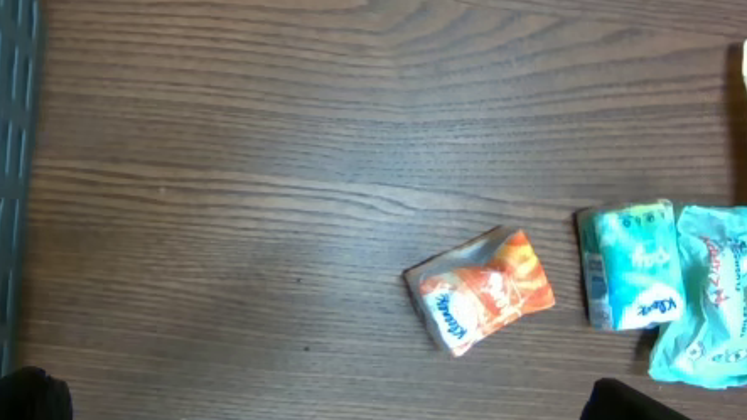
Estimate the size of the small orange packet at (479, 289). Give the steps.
Physical size ≈ 7.6 cm
Edge pixels: (422, 318), (539, 260)
Apparent size = √((539 − 422)² + (318 − 260)²) = 131 px
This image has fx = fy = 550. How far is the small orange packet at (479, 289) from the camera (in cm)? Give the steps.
Depth = focal length × physical size / apparent size = 550 × 7.6 / 131 = 31.9 cm
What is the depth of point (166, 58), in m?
0.335
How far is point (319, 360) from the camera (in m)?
0.339
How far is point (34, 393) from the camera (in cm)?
8.9
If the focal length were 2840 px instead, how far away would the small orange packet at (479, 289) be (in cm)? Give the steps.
Depth = focal length × physical size / apparent size = 2840 × 7.6 / 131 = 164.8 cm
